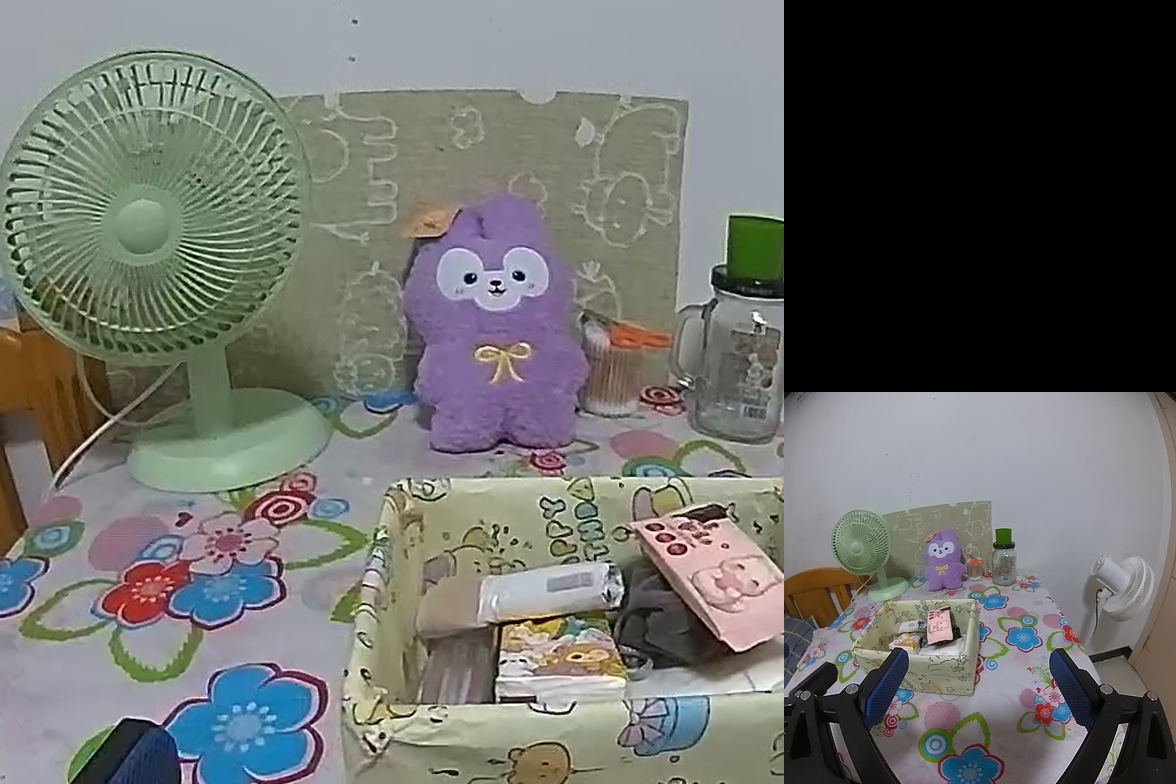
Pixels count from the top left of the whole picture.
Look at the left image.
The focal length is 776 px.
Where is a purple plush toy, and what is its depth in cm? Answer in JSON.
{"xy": [491, 326], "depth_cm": 58.8}
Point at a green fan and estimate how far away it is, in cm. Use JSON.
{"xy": [160, 258], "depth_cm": 42.8}
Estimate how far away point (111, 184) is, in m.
0.400
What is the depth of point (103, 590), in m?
0.440
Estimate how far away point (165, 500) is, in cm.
53.9
